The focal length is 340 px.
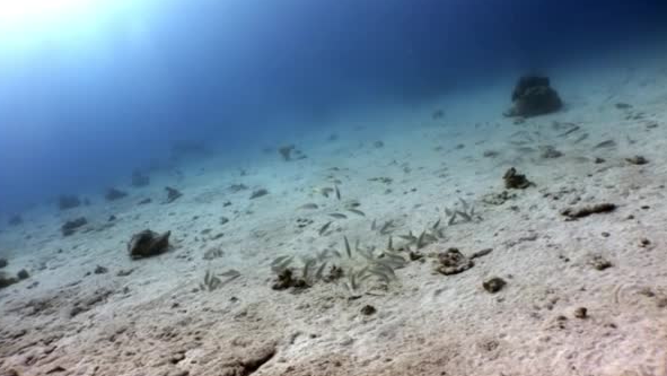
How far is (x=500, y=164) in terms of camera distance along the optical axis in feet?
35.0

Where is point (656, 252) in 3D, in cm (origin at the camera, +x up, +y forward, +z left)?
(-83, 441, -417)

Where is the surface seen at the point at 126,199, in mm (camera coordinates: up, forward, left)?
(-677, 20142, 12364)

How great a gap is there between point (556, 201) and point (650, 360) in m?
4.62

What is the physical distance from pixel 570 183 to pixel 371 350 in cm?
648

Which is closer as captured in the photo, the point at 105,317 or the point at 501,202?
the point at 105,317

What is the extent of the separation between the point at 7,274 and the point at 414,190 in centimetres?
1201

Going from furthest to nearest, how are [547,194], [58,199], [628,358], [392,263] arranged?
[58,199] > [547,194] > [392,263] > [628,358]

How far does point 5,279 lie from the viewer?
29.8 feet

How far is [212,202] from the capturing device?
14.0 meters

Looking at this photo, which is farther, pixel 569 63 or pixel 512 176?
pixel 569 63

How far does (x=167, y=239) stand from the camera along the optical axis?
30.7ft

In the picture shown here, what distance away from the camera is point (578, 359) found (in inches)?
119

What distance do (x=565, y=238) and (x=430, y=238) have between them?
2.15 metres

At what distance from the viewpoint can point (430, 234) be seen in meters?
6.73

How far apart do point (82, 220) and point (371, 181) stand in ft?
42.9

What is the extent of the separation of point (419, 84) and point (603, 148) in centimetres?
4625

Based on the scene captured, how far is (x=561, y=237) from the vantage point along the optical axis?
544 cm

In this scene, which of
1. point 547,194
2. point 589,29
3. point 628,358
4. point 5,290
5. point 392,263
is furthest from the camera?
point 589,29

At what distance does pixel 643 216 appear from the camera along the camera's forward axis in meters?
5.42

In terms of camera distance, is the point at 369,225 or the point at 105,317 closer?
the point at 105,317

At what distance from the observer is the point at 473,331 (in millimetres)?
3782

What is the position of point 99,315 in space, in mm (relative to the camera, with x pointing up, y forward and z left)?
(-2314, 6100, 4241)
